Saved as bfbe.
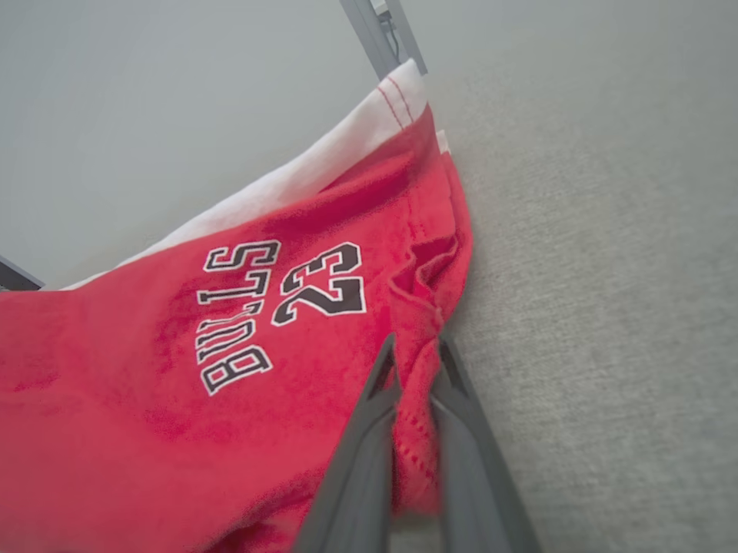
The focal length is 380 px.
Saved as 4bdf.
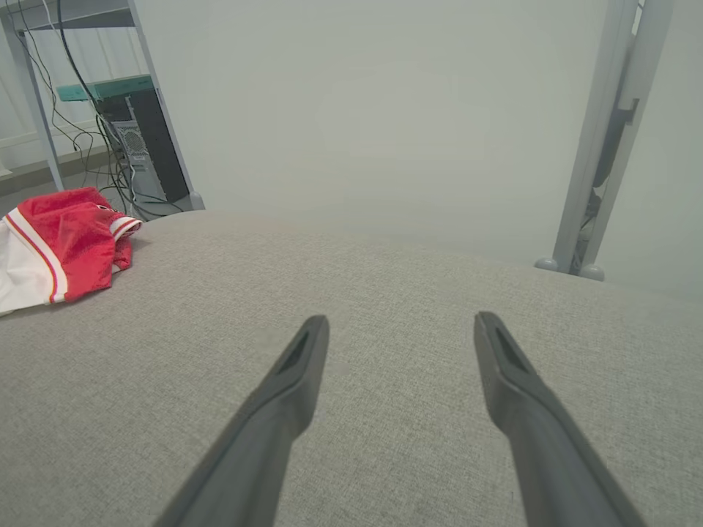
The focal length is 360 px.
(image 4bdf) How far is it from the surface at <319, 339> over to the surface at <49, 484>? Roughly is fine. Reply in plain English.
Estimated: 0.22 metres.
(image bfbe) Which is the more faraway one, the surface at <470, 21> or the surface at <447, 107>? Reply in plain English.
My answer is the surface at <470, 21>.
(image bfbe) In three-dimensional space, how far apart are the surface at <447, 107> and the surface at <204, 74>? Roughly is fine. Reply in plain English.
Approximately 0.53 metres.
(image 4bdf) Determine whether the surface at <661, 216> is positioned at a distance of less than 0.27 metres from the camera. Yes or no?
No
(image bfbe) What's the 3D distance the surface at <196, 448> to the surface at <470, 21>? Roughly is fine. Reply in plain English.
approx 0.59 metres
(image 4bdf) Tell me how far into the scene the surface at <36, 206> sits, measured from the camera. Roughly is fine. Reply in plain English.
Its depth is about 0.43 metres.
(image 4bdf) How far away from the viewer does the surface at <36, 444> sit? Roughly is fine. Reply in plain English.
Maybe 0.23 metres.
